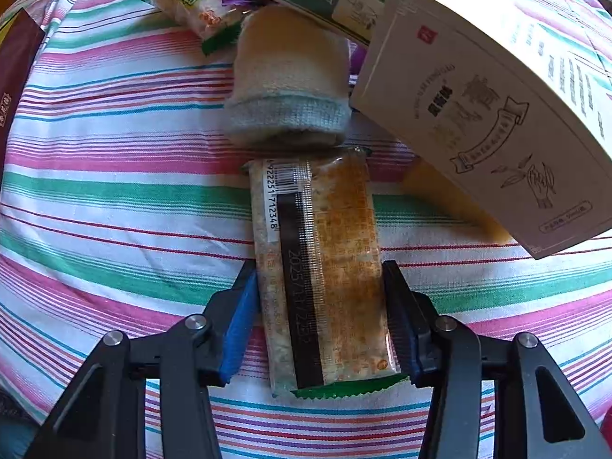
Question: the snack packet at pixel [321, 262], width
[A] 9.7 cm
[B] 4.8 cm
[C] 1.2 cm
[D] 2.4 cm
Answer: B

Question: please estimate depth for the snack packet at pixel [321, 262]
[A] 10.7 cm
[B] 18.4 cm
Answer: A

